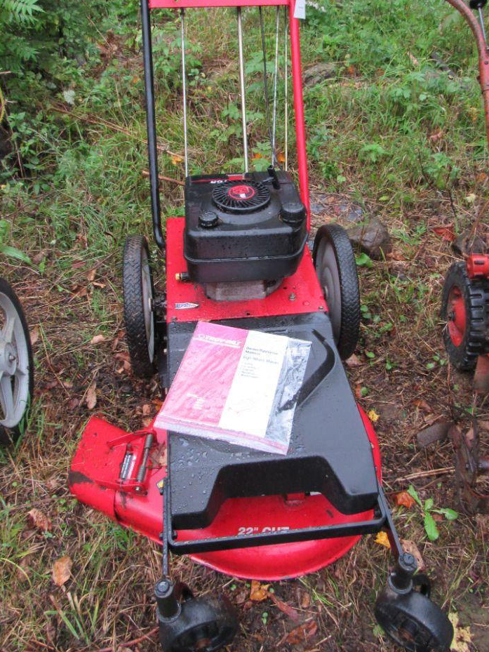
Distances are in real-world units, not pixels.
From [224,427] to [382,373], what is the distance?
107 cm

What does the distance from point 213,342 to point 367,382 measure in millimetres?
849

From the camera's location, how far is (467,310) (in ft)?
6.78

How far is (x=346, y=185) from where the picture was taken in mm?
3168

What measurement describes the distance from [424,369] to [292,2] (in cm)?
158

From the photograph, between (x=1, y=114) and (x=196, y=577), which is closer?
(x=196, y=577)

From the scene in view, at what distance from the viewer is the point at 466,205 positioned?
3032mm

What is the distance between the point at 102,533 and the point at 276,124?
8.69ft

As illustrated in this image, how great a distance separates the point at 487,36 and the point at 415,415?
3184 mm

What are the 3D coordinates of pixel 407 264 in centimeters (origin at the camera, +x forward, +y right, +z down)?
(273, 82, -31)

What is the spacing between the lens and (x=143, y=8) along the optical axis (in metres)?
2.02

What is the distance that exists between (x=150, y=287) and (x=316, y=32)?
3045 mm

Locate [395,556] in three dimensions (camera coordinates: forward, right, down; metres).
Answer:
(1.30, 0.35, 0.54)

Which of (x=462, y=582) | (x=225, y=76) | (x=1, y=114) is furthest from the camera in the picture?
(x=225, y=76)

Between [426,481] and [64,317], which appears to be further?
[64,317]

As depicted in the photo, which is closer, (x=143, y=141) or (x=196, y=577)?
(x=196, y=577)

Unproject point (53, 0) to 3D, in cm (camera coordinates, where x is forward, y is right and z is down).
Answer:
(331, -118, -202)

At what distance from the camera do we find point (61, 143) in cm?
328

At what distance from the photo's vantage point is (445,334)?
93.3 inches

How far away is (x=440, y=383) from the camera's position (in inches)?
88.8

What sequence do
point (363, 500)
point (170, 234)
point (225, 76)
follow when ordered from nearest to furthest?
point (363, 500), point (170, 234), point (225, 76)

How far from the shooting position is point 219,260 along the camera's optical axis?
1.72m

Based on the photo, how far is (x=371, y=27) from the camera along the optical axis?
406 cm
